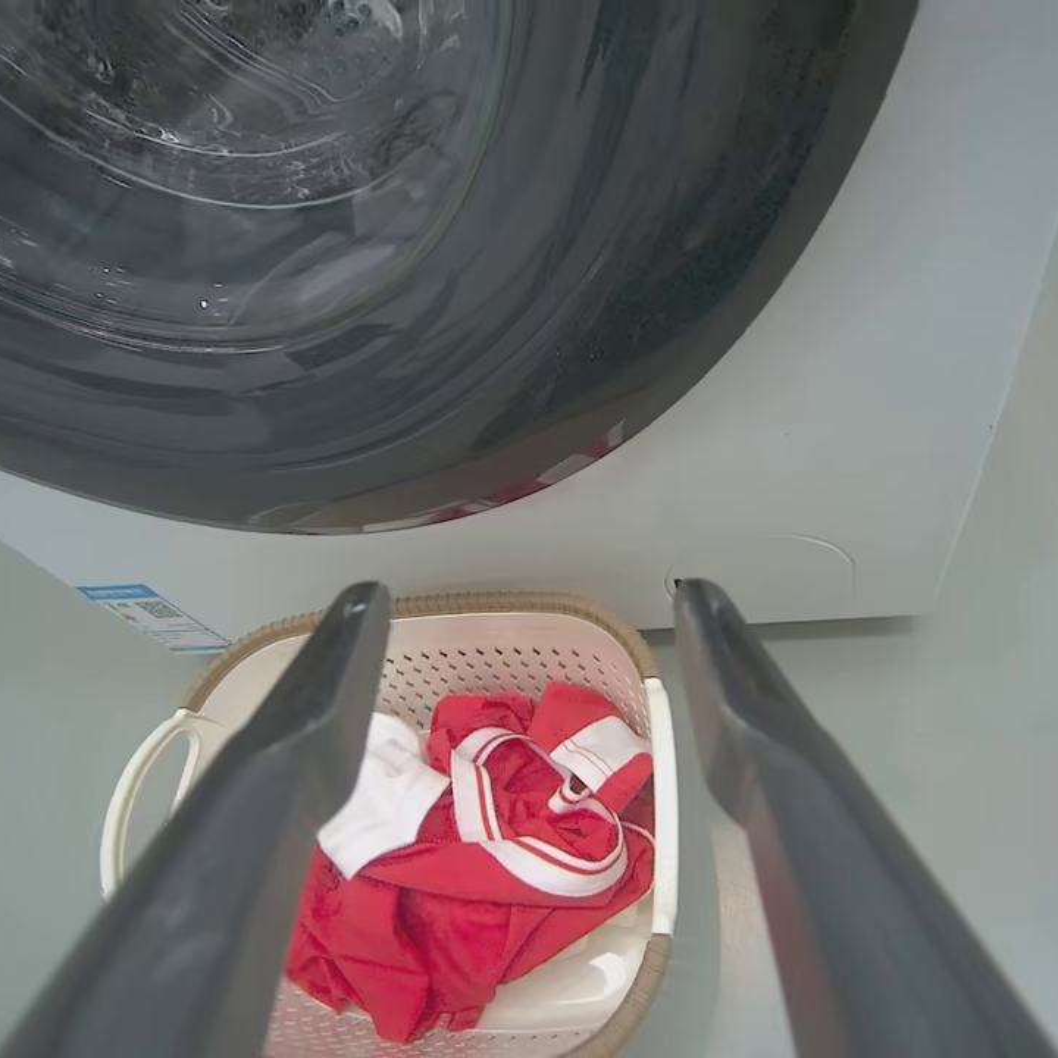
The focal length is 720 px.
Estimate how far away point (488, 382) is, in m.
0.304
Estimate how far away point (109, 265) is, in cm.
30.8
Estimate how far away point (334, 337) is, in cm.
30.6
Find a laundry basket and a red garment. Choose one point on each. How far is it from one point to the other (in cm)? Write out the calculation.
Laundry basket: at (501, 641), depth: about 44.0 cm
Red garment: at (528, 864), depth: about 36.4 cm
Gap in the image plane: about 10.9 cm
Depth gap = 44.0 - 36.4 = 7.6 cm
Total distance = sqrt(gap in the image plane^2 + depth gap^2) = sqrt(10.9^2 + 7.6^2) = 13.3 cm
